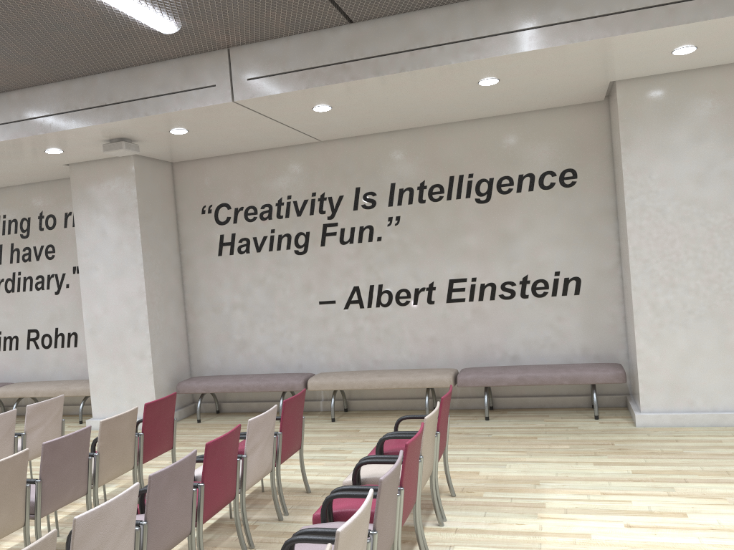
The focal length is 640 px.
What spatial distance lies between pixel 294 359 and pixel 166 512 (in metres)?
5.03

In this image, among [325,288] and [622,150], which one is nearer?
[622,150]

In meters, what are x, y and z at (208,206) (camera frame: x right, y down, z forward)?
(-2.17, -0.95, 8.75)

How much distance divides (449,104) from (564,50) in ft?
5.66

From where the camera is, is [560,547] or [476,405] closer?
[560,547]

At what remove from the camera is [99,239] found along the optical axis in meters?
8.27

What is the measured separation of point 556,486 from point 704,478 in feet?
3.72

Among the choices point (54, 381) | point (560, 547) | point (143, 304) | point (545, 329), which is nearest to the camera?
point (560, 547)

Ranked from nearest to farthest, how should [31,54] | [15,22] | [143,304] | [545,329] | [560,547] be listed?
[560,547] → [15,22] → [31,54] → [545,329] → [143,304]

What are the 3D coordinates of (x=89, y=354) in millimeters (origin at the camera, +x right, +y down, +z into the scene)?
(-3665, 1037, 8387)

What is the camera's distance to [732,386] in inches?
245

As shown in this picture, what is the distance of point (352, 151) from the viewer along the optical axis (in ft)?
26.7

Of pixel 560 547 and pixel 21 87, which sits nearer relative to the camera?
pixel 560 547

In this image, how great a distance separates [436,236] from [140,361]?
13.5ft

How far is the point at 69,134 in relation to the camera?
22.0 ft

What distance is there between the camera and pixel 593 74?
6.07m

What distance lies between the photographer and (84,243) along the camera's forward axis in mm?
8336

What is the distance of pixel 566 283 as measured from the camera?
745cm

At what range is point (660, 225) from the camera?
636 cm

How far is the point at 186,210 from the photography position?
8.84 m

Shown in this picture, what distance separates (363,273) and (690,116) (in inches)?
160

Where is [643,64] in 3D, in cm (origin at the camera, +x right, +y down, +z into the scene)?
(254, -195, 584)

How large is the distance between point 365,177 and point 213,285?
2613mm
